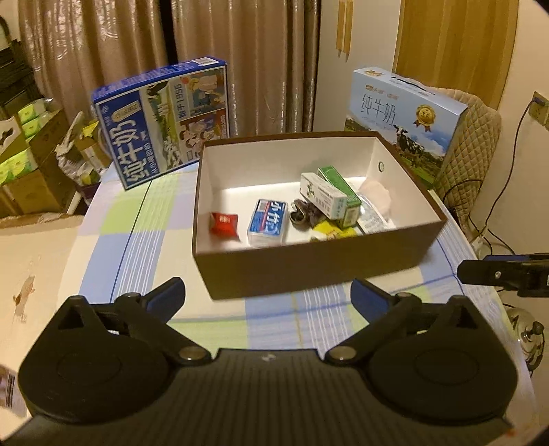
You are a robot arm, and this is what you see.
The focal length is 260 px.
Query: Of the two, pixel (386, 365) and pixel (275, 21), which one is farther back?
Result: Pixel (275, 21) is farther.
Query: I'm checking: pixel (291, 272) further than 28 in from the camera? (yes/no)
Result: No
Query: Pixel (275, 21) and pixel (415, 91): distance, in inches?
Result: The distance is about 40 in.
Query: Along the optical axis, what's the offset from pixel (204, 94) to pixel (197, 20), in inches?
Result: Roughly 21 in farther from the camera.
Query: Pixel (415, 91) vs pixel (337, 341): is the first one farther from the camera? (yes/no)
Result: Yes
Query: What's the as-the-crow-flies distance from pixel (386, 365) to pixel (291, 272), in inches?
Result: It's about 11 in.
